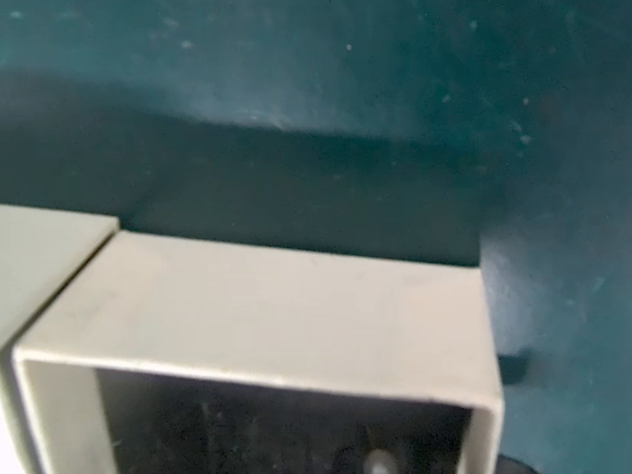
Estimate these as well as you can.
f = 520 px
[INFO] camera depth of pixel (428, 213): 10.0 centimeters
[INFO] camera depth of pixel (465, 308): 9.2 centimeters
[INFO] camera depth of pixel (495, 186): 9.5 centimeters
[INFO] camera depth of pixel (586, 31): 7.9 centimeters
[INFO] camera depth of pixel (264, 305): 9.3 centimeters
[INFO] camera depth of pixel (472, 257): 10.3 centimeters
